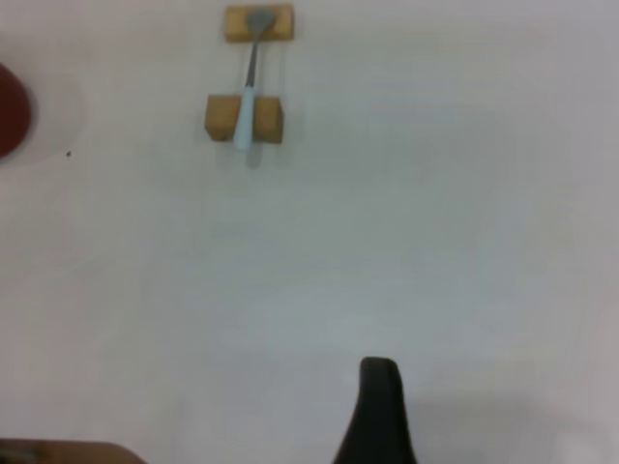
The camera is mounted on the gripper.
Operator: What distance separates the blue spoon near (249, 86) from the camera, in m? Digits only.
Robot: 0.506
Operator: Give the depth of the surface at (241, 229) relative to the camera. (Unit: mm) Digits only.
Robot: 498
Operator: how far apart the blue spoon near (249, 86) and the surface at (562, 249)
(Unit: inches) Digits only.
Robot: 11.4
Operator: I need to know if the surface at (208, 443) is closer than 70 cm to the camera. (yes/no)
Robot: Yes
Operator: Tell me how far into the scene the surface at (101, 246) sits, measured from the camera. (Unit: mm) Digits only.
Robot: 507
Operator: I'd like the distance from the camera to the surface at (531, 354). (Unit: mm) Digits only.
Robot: 443
